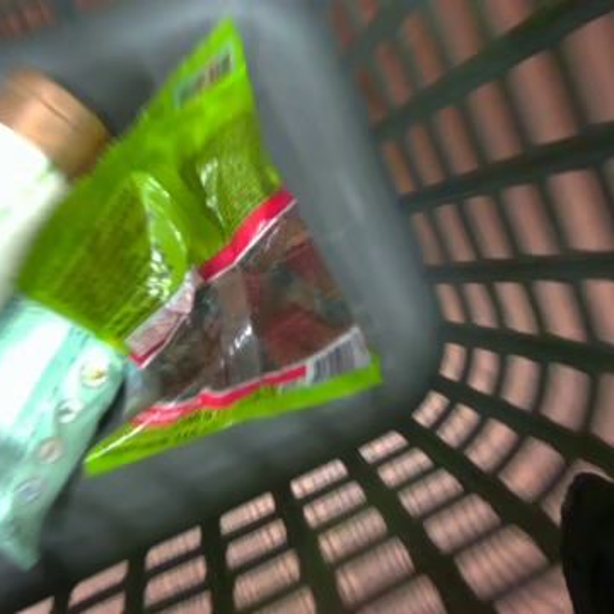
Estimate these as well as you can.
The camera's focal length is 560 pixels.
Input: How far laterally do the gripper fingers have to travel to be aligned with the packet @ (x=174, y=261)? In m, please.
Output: 0.035 to the left
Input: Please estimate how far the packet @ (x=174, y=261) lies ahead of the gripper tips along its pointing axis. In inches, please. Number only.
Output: 5.4
